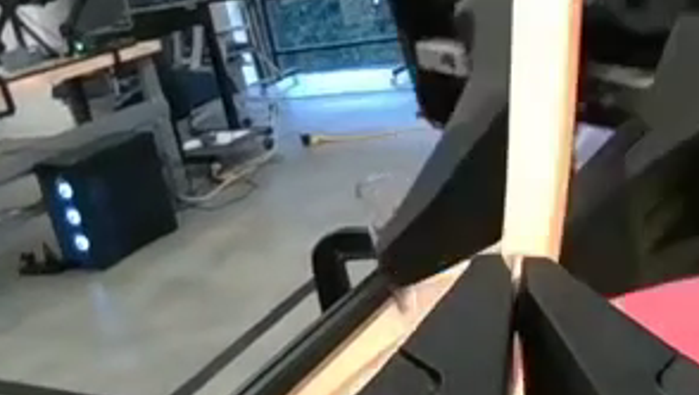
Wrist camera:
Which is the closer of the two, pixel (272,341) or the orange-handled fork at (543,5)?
the orange-handled fork at (543,5)
